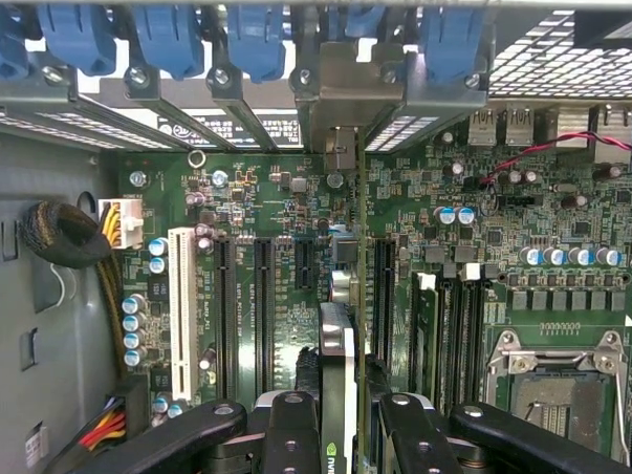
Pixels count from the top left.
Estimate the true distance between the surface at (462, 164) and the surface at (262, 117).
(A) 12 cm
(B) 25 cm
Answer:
A
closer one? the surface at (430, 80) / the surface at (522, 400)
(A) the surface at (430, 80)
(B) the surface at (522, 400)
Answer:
A
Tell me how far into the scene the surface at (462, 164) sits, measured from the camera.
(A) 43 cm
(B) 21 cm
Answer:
B
